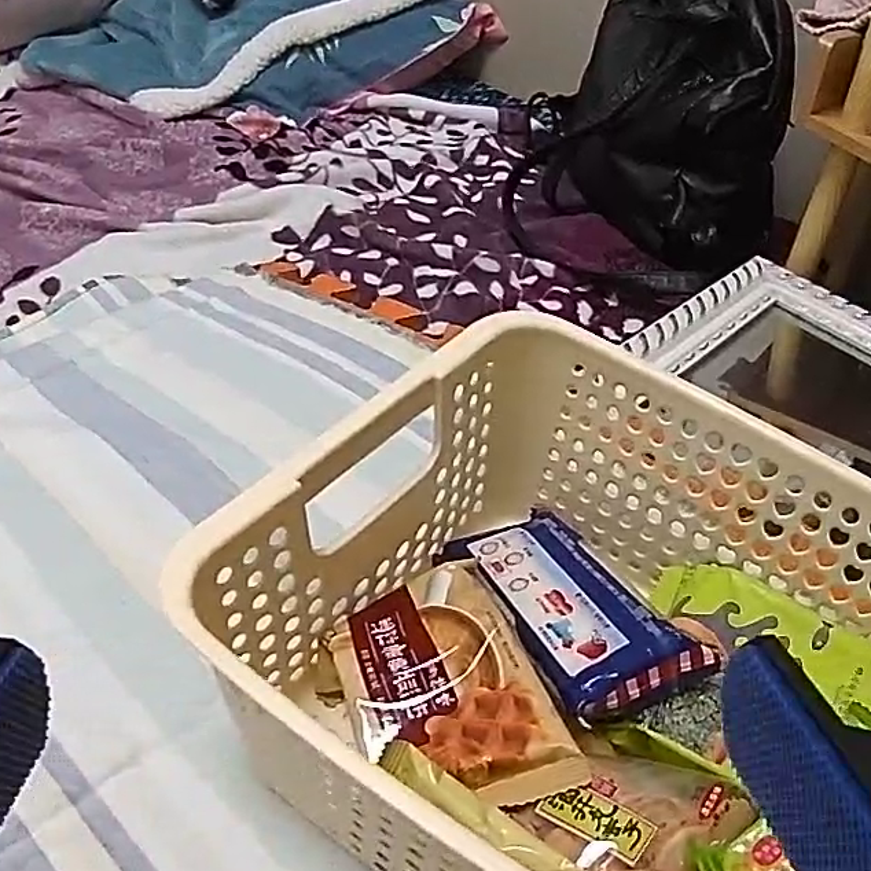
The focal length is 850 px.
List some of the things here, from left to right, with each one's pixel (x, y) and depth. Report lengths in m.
- packaged waffle: [436, 665]; 0.271 m
- packaged waffle: [606, 655]; 0.266 m

